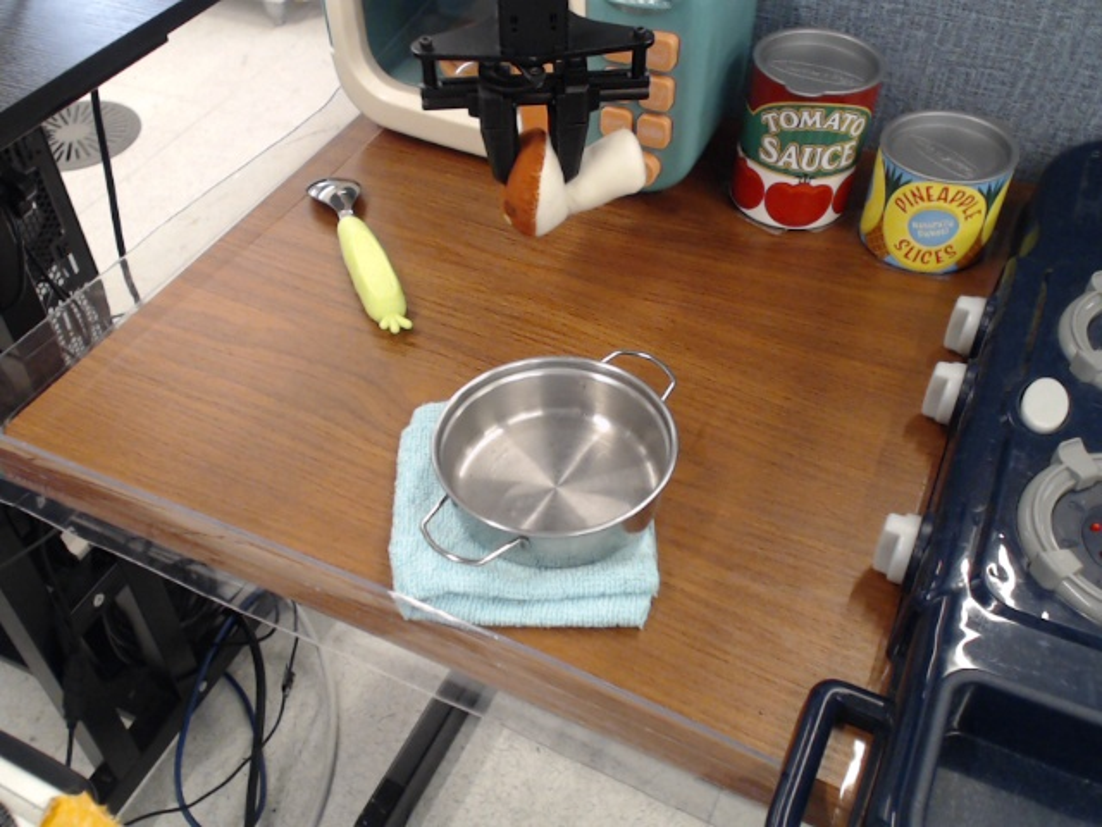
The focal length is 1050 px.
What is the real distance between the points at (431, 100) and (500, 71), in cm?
3.4
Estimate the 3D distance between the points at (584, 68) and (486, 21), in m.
0.05
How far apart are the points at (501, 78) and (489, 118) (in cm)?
2.0
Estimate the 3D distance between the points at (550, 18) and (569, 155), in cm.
6.5
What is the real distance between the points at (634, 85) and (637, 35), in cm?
2.1
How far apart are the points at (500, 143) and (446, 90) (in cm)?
3.2
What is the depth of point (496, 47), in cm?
44.3
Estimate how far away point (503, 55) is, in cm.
43.9
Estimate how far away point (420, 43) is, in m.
0.45
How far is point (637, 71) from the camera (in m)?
0.46
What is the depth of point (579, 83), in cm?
45.1
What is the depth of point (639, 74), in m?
0.46
